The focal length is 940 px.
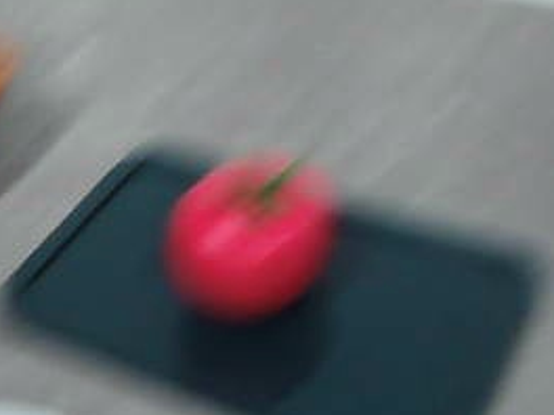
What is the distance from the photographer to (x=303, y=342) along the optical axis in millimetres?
486

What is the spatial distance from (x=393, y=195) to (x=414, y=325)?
109mm

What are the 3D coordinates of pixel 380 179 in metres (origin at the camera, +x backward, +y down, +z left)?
(-0.591, -0.017, -0.063)

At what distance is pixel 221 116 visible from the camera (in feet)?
2.12

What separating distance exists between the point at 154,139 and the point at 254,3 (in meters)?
0.18

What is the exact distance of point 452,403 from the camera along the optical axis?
454 mm

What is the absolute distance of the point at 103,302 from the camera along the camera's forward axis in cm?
51.2

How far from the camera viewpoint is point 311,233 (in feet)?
1.54

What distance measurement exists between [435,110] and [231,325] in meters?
0.23

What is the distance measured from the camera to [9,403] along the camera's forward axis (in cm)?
46.3

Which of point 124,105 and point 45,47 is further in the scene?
point 45,47

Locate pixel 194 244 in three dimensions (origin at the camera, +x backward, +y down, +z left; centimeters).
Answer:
(-46.9, 1.8, 4.1)

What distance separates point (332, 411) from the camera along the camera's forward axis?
452mm

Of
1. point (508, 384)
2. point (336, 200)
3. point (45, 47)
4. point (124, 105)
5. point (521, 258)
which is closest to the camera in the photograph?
point (508, 384)

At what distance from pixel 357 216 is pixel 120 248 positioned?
5.52 inches

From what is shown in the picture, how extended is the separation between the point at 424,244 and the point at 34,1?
0.41 m

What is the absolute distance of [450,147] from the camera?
0.61 meters

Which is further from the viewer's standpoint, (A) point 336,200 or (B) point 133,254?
(A) point 336,200

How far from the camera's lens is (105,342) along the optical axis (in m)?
0.49

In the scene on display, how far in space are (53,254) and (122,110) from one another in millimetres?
153

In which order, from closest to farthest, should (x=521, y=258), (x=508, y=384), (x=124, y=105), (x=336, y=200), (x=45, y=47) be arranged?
(x=508, y=384)
(x=521, y=258)
(x=336, y=200)
(x=124, y=105)
(x=45, y=47)

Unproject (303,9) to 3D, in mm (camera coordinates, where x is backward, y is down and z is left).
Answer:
(-745, -151, -19)
